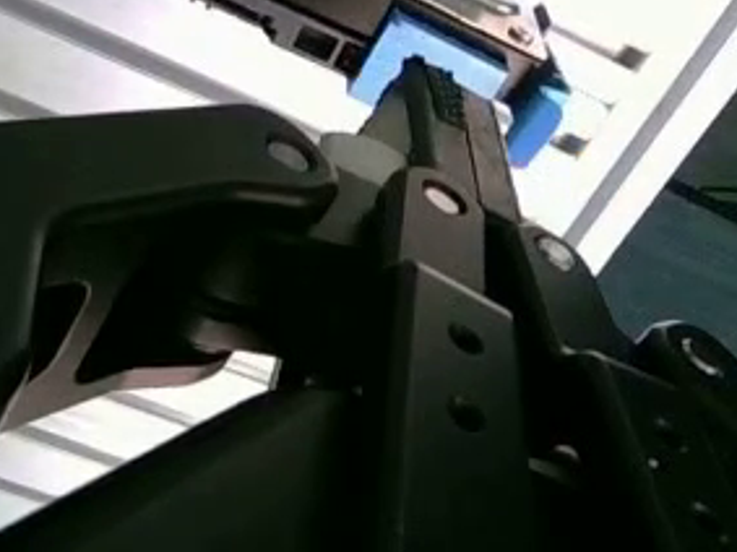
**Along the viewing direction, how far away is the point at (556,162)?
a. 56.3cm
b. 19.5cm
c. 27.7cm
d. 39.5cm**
d

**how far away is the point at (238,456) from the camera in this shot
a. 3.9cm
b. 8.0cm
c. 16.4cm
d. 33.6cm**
b

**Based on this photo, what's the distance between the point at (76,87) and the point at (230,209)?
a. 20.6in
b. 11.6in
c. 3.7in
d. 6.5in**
b

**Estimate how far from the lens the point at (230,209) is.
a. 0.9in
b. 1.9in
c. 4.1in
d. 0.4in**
c

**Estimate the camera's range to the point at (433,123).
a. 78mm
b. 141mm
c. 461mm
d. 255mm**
b

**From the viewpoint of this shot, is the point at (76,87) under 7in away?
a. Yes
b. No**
b

